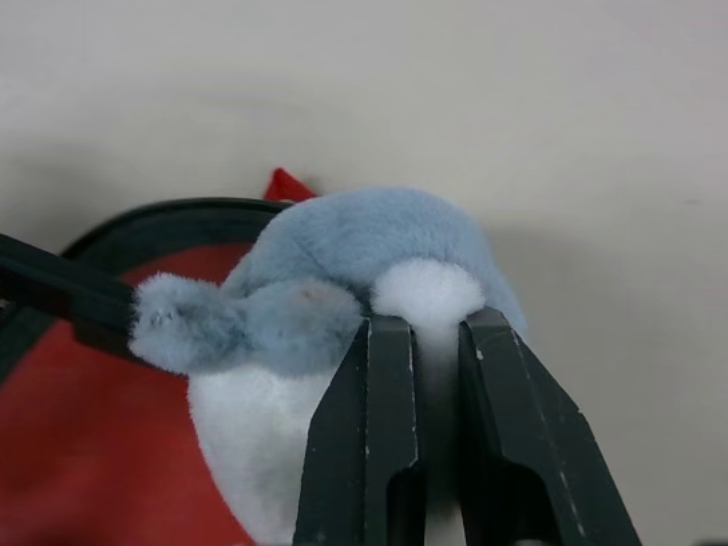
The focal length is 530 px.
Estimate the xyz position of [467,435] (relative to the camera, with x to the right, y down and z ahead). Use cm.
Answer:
(1.5, 2.3, 7.4)

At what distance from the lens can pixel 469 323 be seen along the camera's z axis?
0.281 ft

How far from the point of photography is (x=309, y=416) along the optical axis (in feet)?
0.294

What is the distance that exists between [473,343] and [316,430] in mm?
28

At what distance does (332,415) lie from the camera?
69 mm

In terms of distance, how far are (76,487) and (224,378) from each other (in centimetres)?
8.3

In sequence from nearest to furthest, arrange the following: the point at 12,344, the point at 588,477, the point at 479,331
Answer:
the point at 588,477 < the point at 479,331 < the point at 12,344

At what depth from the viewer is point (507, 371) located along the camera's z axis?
73mm

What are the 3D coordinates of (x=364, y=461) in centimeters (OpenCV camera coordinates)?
(0.0, 2.2, 6.2)

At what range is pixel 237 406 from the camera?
0.306 ft

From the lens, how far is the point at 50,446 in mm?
146

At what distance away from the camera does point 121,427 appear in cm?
14.3

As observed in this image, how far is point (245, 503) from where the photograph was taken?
95 millimetres

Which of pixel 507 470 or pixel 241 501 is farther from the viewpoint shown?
pixel 241 501

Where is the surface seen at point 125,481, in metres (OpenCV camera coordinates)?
(-0.063, 0.055, 0.138)

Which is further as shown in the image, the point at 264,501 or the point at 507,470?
the point at 264,501

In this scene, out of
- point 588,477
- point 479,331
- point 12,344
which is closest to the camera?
point 588,477

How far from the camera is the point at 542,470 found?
0.199 feet

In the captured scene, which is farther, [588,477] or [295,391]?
[295,391]

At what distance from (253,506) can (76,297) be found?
0.206 ft

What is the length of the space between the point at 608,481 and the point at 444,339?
0.109 ft

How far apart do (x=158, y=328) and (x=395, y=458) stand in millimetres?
46

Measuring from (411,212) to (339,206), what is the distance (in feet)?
0.050
